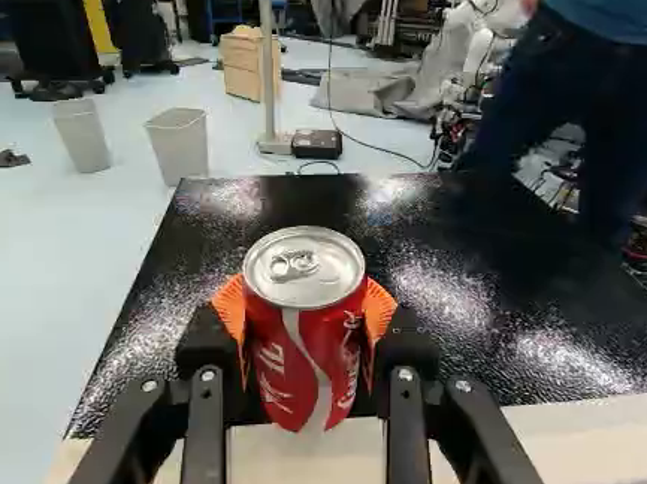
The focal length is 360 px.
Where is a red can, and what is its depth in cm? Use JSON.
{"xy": [304, 272], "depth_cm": 17.7}
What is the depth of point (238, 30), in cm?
318.7
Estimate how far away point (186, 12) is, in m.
6.287
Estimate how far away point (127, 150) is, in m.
2.554
